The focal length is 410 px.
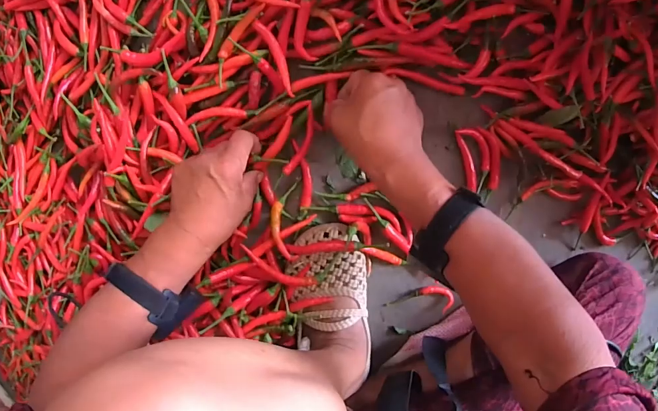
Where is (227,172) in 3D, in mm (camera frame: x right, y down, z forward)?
(-93, -30, 369)

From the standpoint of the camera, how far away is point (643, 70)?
1.032 ft

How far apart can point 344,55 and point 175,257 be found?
10.07 inches

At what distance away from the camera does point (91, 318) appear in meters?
0.308

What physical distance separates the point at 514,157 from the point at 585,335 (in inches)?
9.36

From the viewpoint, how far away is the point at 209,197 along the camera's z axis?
366 millimetres

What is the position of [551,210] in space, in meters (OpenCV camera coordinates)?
(0.274, 0.013, 0.453)

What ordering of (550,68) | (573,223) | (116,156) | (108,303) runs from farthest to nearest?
(573,223) > (116,156) > (550,68) > (108,303)

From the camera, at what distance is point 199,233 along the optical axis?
0.365 m

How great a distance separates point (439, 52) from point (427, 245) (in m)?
0.192

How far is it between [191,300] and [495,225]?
30.3 centimetres

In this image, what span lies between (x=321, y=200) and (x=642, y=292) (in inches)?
15.68

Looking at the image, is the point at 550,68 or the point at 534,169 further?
the point at 534,169

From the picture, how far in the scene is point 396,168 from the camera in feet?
1.080

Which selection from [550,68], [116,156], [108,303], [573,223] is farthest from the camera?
[573,223]

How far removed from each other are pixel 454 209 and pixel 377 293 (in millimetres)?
225

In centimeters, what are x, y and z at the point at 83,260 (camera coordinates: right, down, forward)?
(-29.1, 7.4, 42.3)

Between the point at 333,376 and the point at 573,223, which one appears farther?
the point at 573,223

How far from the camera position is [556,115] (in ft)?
1.231

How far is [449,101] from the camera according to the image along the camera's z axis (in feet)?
1.367

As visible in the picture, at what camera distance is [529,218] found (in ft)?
1.500

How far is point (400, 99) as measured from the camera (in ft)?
1.161
